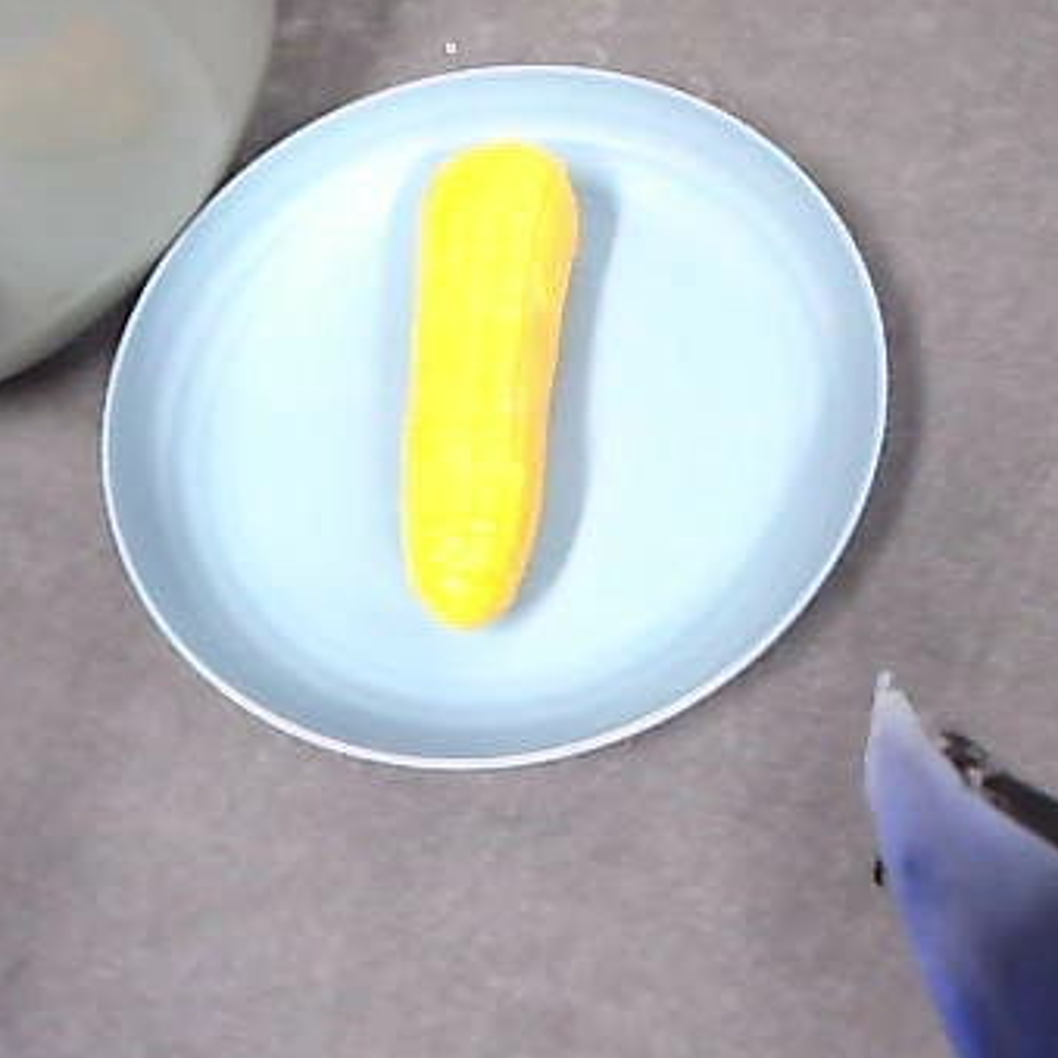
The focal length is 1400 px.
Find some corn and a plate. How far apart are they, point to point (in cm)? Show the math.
Corn: pixel (500, 220), depth ~ 35.8 cm
Plate: pixel (722, 360), depth ~ 36.5 cm
Gap across the image ~ 6.8 cm
Depth gap = 36.5 - 35.8 = 0.7 cm
Total distance = sqrt(gap across the image**2 + depth gap**2) = sqrt(6.8**2 + 0.7**2) = 6.8 cm
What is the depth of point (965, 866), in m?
0.115
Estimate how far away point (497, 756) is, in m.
0.315
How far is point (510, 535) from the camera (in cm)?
33.0
